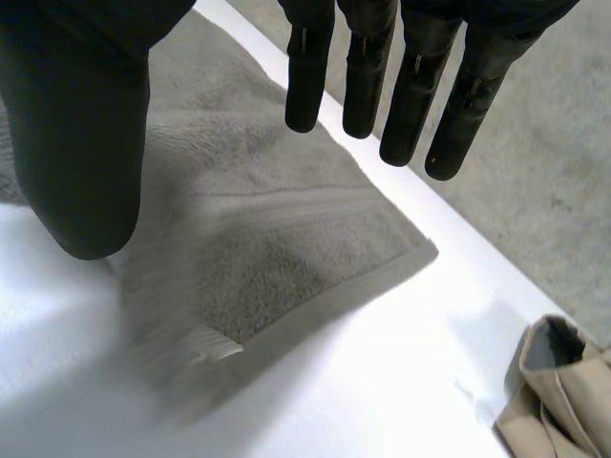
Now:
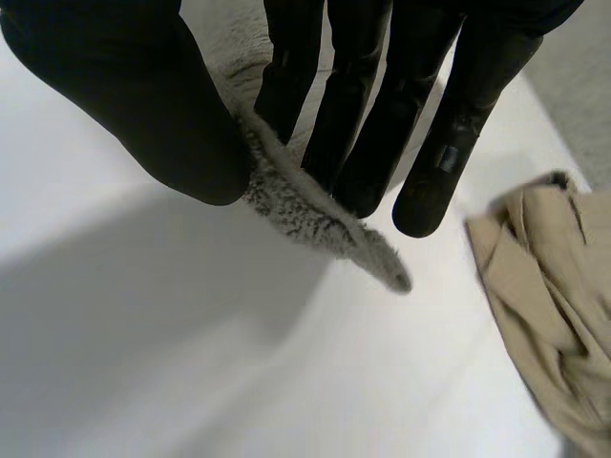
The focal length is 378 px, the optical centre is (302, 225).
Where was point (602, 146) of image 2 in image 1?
[562, 270]
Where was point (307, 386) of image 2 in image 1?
out of view
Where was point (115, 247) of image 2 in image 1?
out of view
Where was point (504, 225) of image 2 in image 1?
[544, 419]
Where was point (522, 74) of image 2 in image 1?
[459, 213]
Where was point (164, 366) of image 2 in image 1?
out of view
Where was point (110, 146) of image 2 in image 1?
out of view
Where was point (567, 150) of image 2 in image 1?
[529, 279]
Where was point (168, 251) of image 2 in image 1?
out of view
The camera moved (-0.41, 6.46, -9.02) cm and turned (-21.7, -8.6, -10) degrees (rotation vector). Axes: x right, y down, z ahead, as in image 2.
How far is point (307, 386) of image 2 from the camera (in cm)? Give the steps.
Same point in image 1: out of view, so can't triangulate
Depth by eye ~ 21.2 cm
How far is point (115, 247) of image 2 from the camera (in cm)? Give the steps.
Same point in image 1: out of view, so can't triangulate
Depth by eye ~ 18.2 cm
